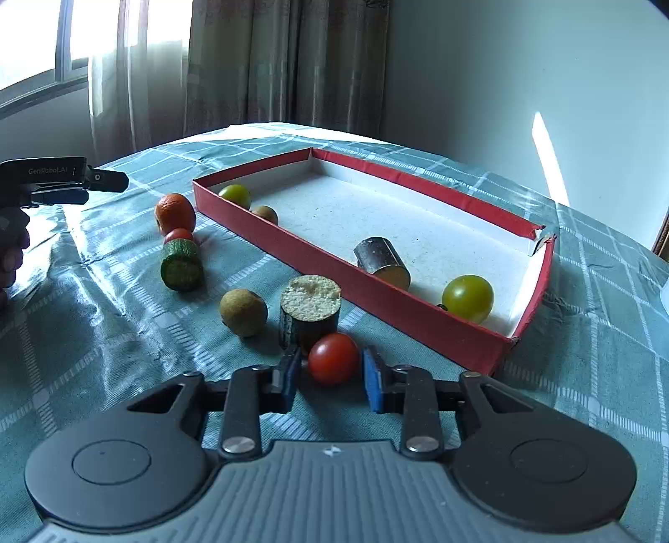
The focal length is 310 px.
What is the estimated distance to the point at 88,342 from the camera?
155 millimetres

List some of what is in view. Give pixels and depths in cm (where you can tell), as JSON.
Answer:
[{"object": "bench", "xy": [586, 368], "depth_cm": 16.4}, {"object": "orange", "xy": [174, 213], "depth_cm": 23.8}, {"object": "small brown fruit", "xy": [266, 214]}, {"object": "shallow red tray", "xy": [376, 288], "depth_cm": 18.4}, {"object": "kiwi", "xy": [243, 312], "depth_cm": 16.8}, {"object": "small red tomato", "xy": [179, 234], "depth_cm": 23.0}]

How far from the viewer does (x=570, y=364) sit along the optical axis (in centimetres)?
16.9

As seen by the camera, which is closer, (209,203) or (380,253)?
(380,253)

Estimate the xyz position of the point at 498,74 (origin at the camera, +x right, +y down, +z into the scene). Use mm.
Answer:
(585, -708, 804)

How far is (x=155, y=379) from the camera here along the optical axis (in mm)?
146

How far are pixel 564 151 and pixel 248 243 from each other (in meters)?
1.02

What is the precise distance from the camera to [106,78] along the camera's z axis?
0.61 meters

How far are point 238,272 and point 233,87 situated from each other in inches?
36.52

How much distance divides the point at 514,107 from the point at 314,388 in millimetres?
1119

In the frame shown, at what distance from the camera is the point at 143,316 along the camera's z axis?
182mm

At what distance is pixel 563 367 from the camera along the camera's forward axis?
0.17 m

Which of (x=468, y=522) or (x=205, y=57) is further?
(x=205, y=57)

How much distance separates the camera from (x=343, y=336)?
15.8 cm

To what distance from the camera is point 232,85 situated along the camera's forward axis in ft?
2.83

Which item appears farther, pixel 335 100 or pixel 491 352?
pixel 335 100

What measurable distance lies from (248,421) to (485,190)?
48.9 cm

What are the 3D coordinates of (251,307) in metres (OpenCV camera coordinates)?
(-0.044, 0.016, 0.171)
